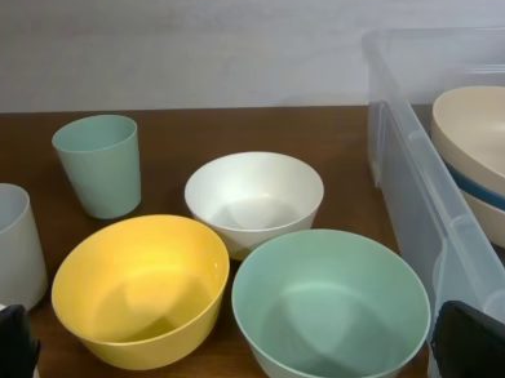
**Question:** With respect to the image's vertical axis, is the yellow bowl at (141, 275) displaced down or up from the blue bowl at (500, 201)?
**Answer:** down

**Question:** Relative to the yellow bowl at (141, 275), is the blue bowl at (500, 201) on the left or the right in the image?
**Answer:** right

**Question:** If the gripper fingers can only open to 50 mm, is the yellow bowl at (141, 275) narrow enough to fit between them? Return a boolean.
**Answer:** false

